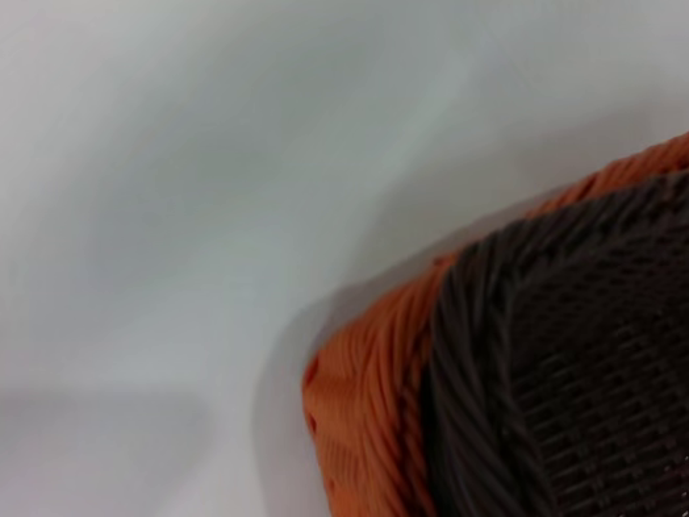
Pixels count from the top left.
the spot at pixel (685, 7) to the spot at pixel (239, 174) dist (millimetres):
259
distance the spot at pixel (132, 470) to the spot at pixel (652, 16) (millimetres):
306
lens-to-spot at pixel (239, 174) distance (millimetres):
265
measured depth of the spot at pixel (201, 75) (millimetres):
255
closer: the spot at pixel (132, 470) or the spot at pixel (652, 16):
spot at pixel (132, 470)
